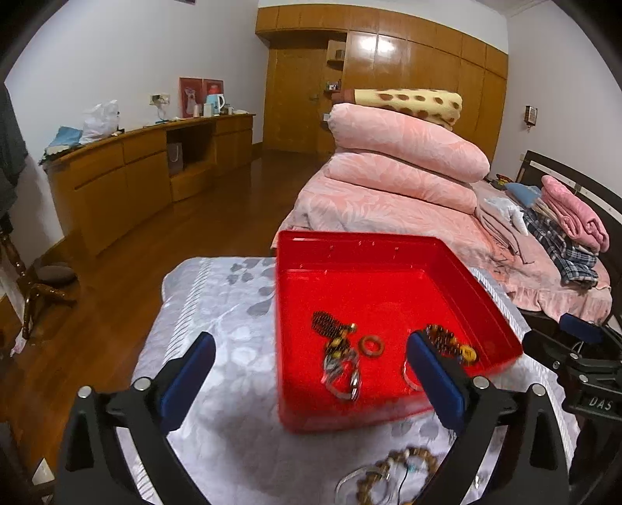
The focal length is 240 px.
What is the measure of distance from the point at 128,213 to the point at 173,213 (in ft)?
1.214

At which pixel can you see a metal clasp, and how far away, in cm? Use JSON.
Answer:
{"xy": [354, 382], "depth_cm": 19.6}

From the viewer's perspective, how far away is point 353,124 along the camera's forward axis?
0.720m

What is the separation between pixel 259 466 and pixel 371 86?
335.6 centimetres

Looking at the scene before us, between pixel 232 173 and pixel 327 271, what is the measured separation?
89.71 inches

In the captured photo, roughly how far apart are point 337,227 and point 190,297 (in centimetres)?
51.7

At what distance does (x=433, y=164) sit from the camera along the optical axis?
0.729 metres

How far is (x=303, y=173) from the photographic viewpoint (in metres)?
2.436

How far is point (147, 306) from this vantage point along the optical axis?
0.825m

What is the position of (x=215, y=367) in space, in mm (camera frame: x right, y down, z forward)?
(-94, 100, 205)

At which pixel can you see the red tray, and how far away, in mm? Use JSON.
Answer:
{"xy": [366, 243], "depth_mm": 326}

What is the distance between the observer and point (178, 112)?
164.7cm

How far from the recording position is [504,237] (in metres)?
0.659

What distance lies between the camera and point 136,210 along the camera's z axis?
3.848 ft

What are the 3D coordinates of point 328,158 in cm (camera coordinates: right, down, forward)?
(24.8, -155.2, 324.7)

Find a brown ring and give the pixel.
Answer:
[371,345]

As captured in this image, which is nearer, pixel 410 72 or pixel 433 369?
pixel 433 369

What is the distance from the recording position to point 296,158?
3065 millimetres

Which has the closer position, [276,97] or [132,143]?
[132,143]

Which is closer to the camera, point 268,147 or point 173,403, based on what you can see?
point 173,403
